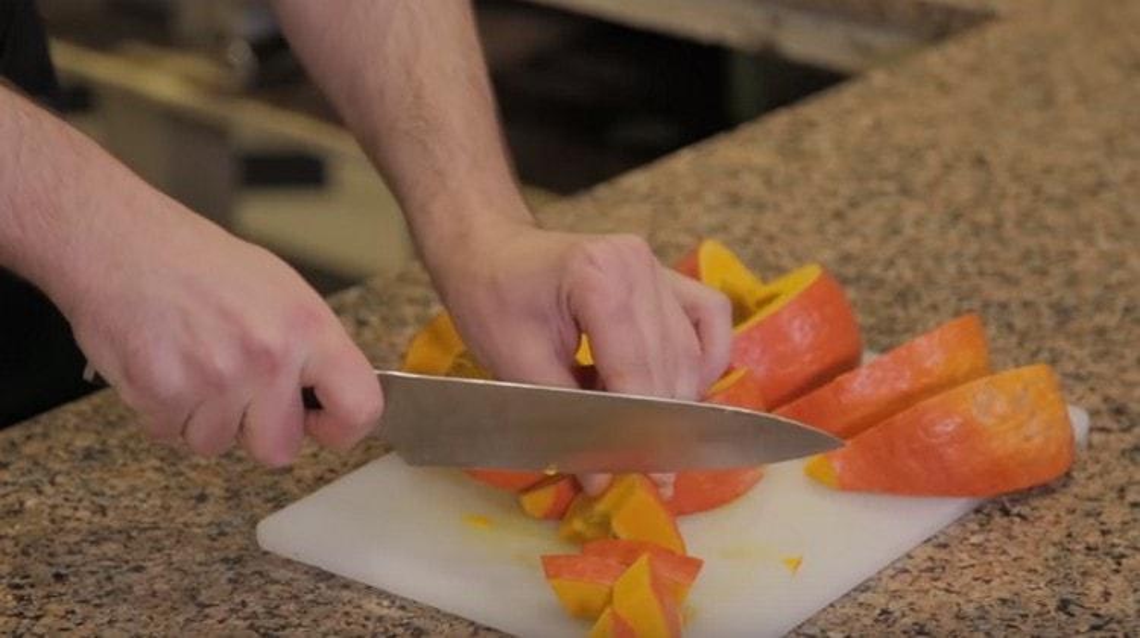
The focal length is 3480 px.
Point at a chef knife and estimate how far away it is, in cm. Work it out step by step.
Location: (578, 430)
Opposite edges: (382, 416), (838, 444)
Apparent span = √((838 − 382)² + (444 − 416)²) = 457 px
True span ≈ 21.0 cm
Depth = focal length × true span ÷ apparent span = 3480 × 21.0 ÷ 457 = 159.9 cm
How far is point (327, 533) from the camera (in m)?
1.64
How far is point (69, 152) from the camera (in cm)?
151.6
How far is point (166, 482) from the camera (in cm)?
171.2
